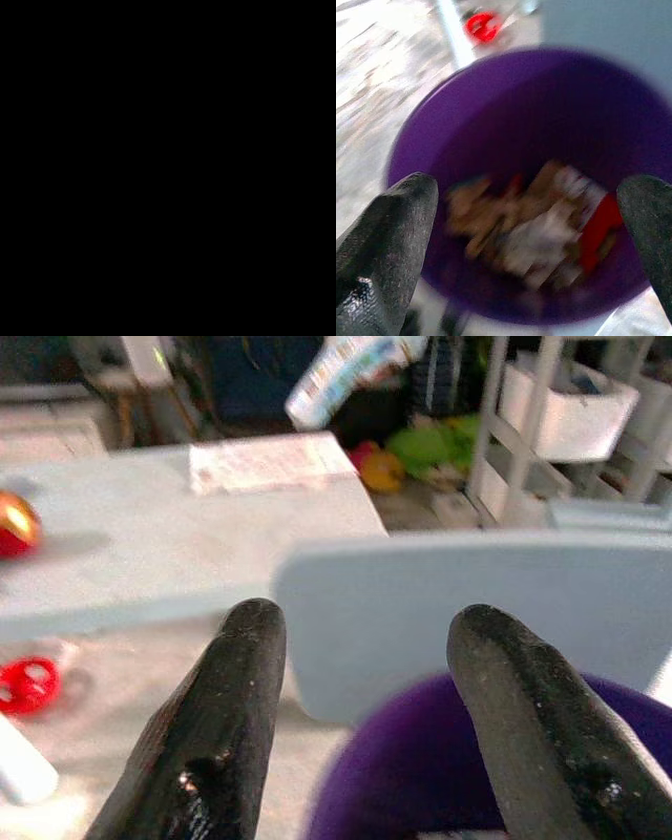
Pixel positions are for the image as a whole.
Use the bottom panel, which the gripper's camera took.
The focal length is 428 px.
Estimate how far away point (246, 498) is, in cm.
75.2
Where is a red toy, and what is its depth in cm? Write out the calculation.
Pixel: (16, 522)
Edge pixels: (20, 496), (20, 554)
Apparent size = 554 - 496 = 58 px
Actual size: about 7.9 cm
Distance from the camera = focal length * actual size / apparent size = 428 * 7.9 / 58 = 58.3 cm
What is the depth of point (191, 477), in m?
0.820
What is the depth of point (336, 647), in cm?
38.5
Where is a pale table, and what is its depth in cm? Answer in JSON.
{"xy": [138, 534], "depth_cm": 66.8}
